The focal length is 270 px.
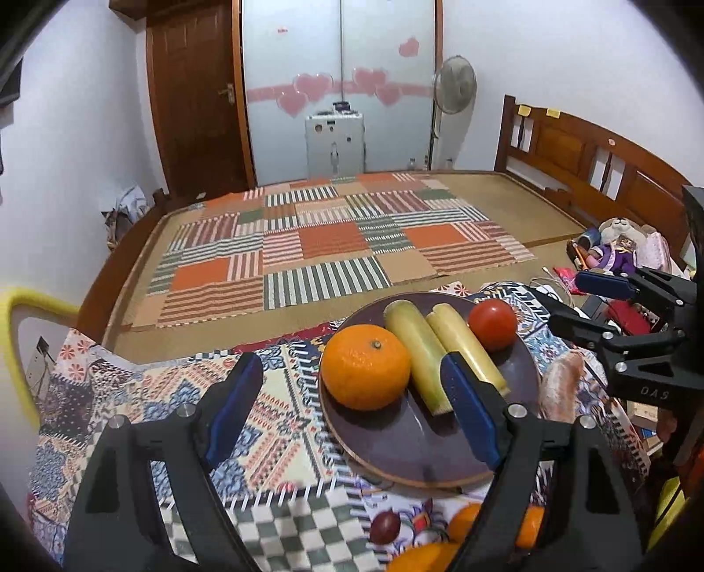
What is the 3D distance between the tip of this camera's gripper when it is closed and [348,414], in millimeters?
91

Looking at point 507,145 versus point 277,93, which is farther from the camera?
point 277,93

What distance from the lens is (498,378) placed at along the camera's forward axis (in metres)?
0.179

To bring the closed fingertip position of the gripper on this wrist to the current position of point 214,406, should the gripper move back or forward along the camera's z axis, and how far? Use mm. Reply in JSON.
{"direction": "back", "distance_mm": 57}

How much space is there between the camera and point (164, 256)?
2.433 feet

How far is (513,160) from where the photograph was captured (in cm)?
130.2

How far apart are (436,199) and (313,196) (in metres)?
0.491

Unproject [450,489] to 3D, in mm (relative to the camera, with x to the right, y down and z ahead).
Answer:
(73, 154, 149)

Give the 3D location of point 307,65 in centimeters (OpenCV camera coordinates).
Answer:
(-31.6, -151.8, 141.2)

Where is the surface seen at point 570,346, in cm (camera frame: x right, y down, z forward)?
(25.8, 7.5, 23.8)

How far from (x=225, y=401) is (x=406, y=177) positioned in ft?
4.254

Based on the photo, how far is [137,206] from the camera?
4.098ft

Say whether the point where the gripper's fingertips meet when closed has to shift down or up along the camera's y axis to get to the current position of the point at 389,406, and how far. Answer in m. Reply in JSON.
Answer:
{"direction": "down", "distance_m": 0.065}

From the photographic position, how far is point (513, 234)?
0.818m

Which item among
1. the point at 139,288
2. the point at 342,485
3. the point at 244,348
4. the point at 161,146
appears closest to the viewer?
the point at 342,485

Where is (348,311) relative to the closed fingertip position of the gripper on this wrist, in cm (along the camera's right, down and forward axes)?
(-0.9, 2.2, 42.8)

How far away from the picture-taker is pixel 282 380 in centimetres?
23.4

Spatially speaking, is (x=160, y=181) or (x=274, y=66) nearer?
(x=274, y=66)

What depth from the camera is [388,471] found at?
0.148 m

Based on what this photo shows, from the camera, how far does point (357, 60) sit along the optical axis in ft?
4.773

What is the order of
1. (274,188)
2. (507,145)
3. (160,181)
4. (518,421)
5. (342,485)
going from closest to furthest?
(518,421), (342,485), (274,188), (507,145), (160,181)

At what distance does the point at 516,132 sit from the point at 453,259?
3.886 feet

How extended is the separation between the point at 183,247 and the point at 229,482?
0.830m

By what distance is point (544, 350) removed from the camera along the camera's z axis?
0.241m

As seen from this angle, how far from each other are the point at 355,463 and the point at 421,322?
0.129m

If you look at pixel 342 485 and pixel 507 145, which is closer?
pixel 342 485

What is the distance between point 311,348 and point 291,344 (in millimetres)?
23
